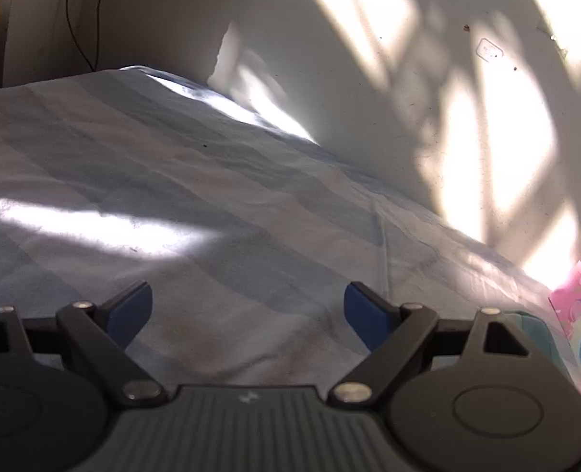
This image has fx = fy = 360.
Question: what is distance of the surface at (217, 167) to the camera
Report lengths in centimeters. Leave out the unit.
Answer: 29.5

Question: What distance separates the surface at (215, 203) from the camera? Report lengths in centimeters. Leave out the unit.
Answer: 25.5

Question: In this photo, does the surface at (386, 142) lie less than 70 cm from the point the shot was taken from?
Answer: Yes.

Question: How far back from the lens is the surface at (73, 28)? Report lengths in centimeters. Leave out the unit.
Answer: 40.7

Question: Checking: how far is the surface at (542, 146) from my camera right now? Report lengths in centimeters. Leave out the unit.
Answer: 37.6

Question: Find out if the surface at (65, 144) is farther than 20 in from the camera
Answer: No.

